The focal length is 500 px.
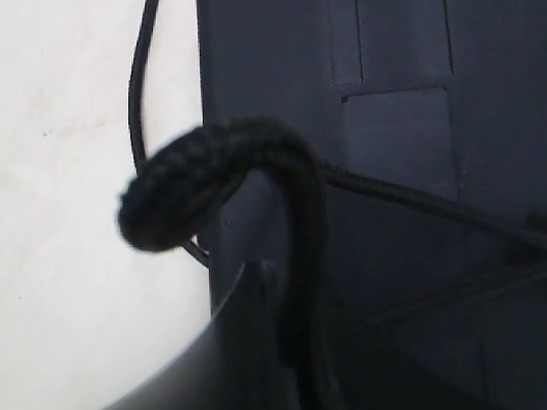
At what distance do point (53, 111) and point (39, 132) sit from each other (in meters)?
0.015

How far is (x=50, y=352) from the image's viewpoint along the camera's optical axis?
0.953 feet

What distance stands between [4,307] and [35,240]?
0.042 m

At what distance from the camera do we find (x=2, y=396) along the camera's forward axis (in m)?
0.293

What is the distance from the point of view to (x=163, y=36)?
287mm

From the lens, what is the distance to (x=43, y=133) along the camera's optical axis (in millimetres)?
294

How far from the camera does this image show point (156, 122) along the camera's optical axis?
0.936 ft

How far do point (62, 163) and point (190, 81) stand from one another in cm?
8.8

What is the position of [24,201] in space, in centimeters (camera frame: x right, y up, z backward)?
(-14.3, 0.2, -29.4)

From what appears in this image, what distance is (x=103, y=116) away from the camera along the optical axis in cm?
28.9

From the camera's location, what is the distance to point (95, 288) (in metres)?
0.288

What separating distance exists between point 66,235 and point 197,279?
0.080m

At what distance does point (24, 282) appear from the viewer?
0.963 feet

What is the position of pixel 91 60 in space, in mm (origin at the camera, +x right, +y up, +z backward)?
(-105, 84, -291)

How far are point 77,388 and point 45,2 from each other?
0.223 m

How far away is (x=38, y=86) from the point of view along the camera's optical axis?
295mm

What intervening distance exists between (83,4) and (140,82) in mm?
59

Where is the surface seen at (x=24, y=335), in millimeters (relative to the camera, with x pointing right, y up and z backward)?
(-141, -74, -293)
